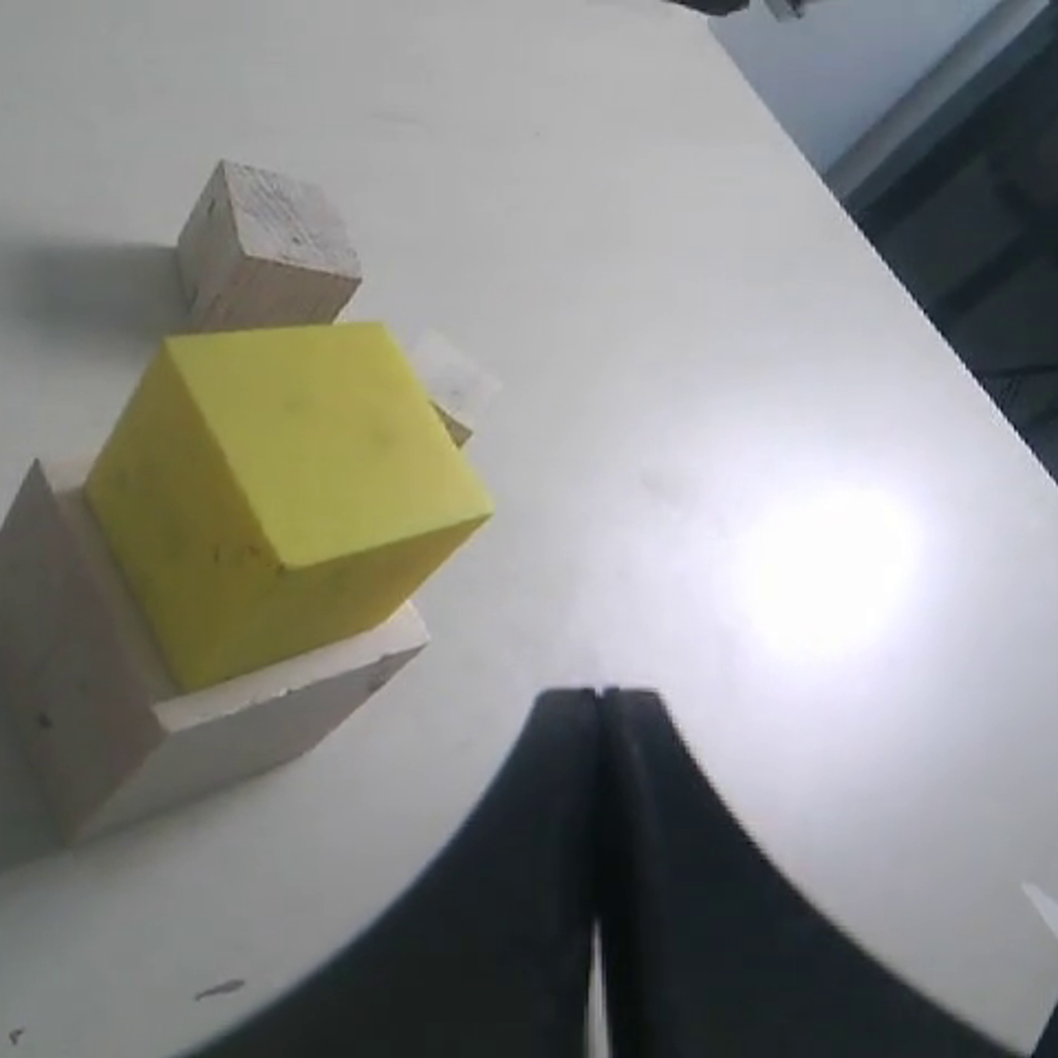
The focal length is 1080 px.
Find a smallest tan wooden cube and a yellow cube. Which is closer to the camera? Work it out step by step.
Smallest tan wooden cube: pixel (265, 254), depth ≈ 40.1 cm
Yellow cube: pixel (281, 486), depth ≈ 23.1 cm
Depths: 23.1 < 40.1
Answer: yellow cube
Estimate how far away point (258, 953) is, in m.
0.31
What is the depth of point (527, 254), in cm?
60.1
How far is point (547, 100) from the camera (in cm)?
71.8
